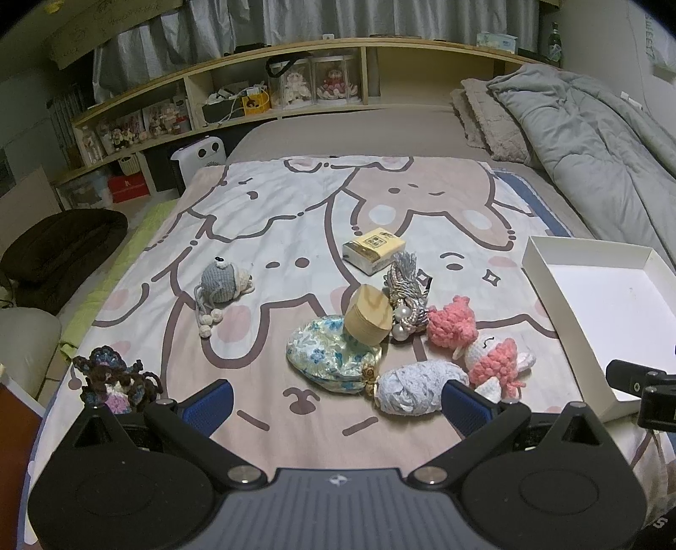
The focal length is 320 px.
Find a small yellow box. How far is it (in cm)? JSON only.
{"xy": [372, 251], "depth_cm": 41.2}
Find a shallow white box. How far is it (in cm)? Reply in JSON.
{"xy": [606, 296], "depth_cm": 35.1}
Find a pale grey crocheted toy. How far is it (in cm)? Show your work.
Pixel: (226, 281)
Endpoints: (195, 315), (240, 267)
Size in the image = √((240 − 195)² + (315 − 267)²) = 66 px
Actual size ≈ 8.1 cm
Depth = focal length × actual size ÷ size in the image = 320 × 8.1 ÷ 66 = 39.3 cm
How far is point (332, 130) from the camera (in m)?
0.889
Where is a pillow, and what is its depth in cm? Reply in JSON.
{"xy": [508, 144], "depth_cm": 72.9}
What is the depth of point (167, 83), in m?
0.902
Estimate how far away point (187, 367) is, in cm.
31.1
